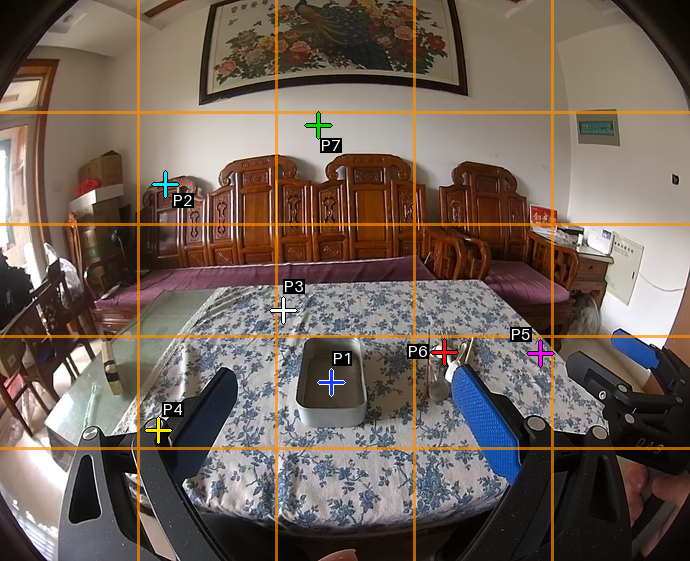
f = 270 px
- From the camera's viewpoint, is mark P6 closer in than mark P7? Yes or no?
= Yes.
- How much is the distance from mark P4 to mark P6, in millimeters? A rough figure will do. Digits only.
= 590
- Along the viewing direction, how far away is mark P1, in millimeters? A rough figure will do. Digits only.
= 534
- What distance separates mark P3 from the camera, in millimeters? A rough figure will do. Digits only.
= 822
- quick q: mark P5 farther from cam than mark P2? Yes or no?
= No.
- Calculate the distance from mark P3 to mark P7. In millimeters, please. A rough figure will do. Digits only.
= 1251
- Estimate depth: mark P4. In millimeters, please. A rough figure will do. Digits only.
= 62
